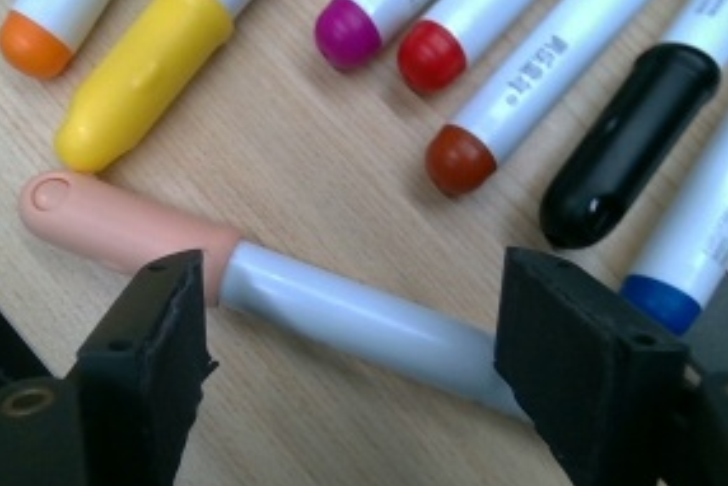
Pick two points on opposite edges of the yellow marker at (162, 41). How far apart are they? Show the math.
Actual size: about 1.6 cm
Opposite edges: (137, 20), (196, 69)
Apparent size = sqrt((196 - 137)^2 + (69 - 20)^2) = 77 px
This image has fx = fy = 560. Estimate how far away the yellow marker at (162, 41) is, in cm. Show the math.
Distance from the camera = focal length * actual size / apparent size = 560 * 1.6 / 77 = 11.6 cm
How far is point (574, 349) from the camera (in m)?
0.073
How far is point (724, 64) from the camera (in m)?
0.117
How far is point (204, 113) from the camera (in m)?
0.132
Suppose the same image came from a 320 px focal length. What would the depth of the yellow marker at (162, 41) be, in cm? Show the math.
Distance from the camera = focal length * actual size / apparent size = 320 * 1.6 / 77 = 6.6 cm
